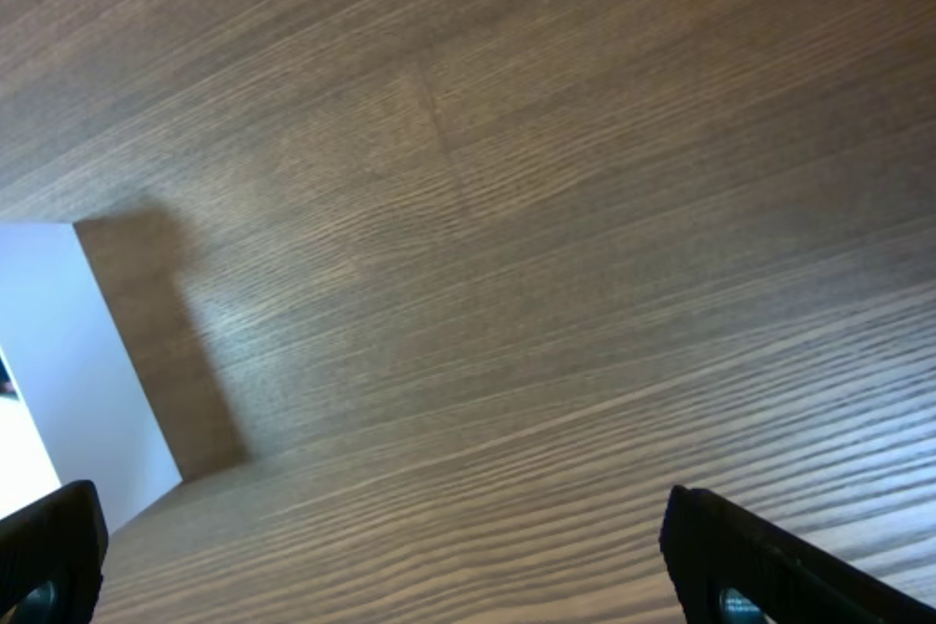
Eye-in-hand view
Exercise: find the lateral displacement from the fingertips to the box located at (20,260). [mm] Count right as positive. -222
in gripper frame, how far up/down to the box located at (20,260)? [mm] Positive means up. -50
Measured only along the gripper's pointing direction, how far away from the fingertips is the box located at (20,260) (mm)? 244
